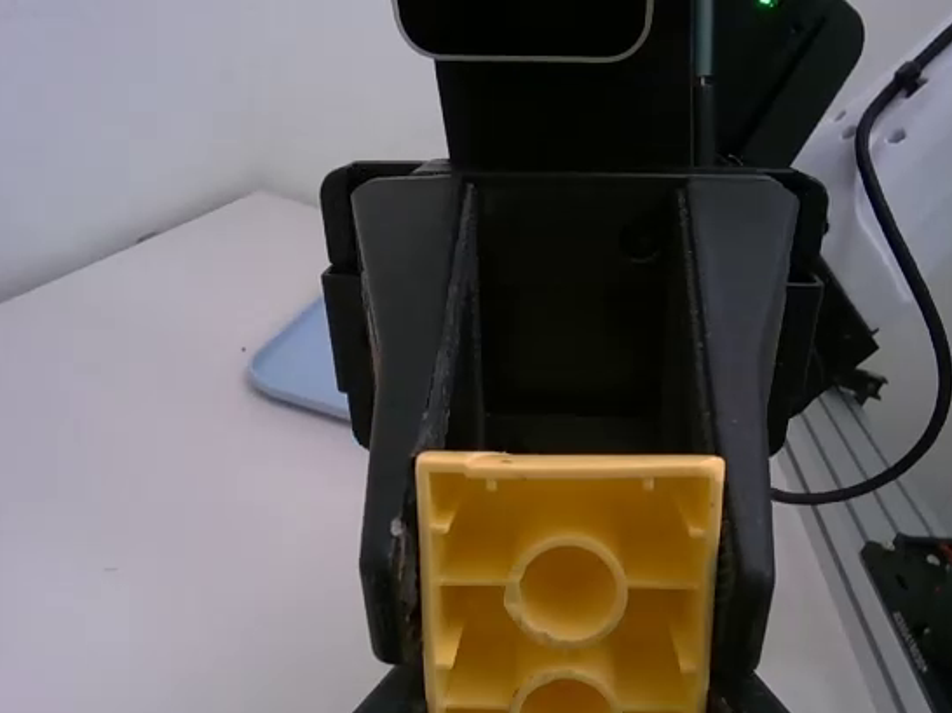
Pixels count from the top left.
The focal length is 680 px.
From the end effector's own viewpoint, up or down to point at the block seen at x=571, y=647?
up
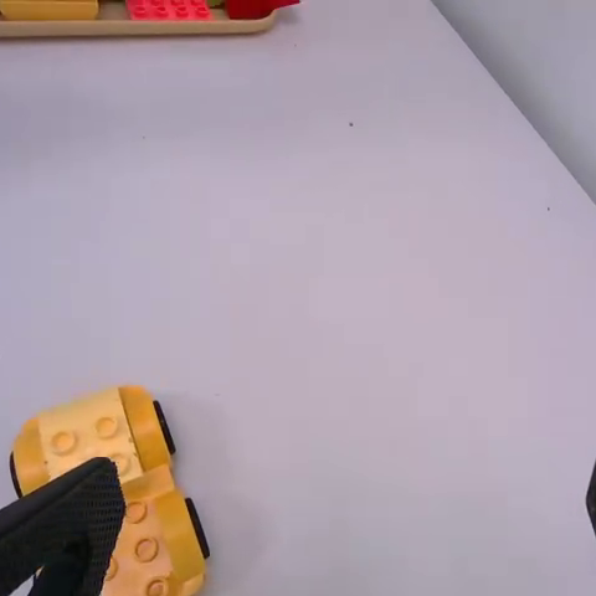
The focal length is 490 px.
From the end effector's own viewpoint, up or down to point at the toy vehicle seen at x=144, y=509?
down
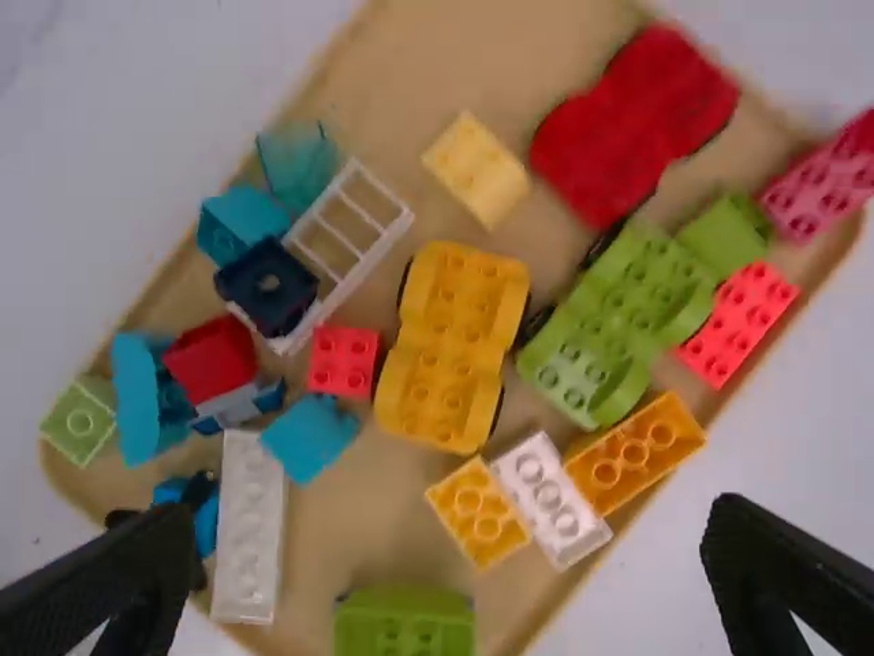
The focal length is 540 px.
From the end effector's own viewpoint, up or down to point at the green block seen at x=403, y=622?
down
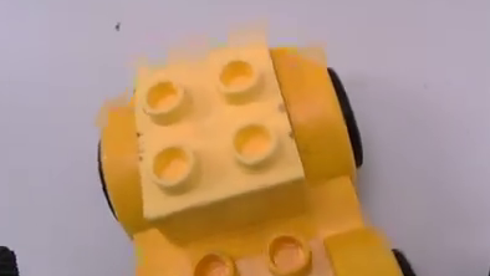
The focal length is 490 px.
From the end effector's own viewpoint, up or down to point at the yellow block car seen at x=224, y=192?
up
